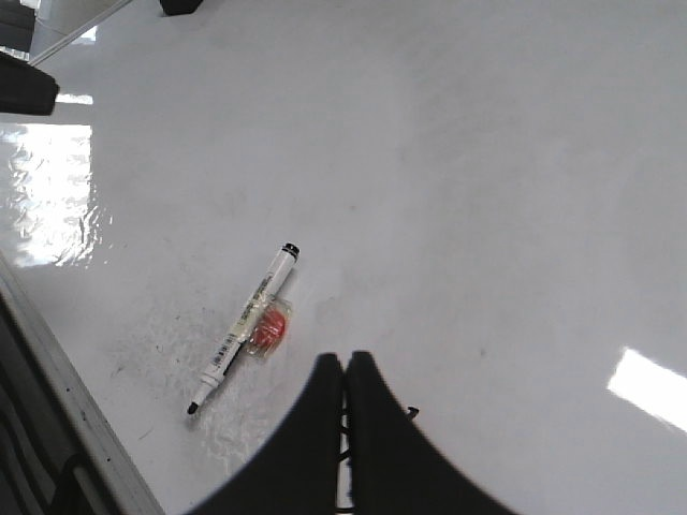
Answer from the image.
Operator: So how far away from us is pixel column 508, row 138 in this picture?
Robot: 0.435 metres
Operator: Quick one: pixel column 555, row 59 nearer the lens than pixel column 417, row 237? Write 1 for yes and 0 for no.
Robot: 0
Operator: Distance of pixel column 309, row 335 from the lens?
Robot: 0.383 metres
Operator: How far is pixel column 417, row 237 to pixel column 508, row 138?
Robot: 0.118 metres
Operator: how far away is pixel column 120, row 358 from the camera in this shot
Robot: 0.418 metres
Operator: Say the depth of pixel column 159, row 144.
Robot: 0.580 metres
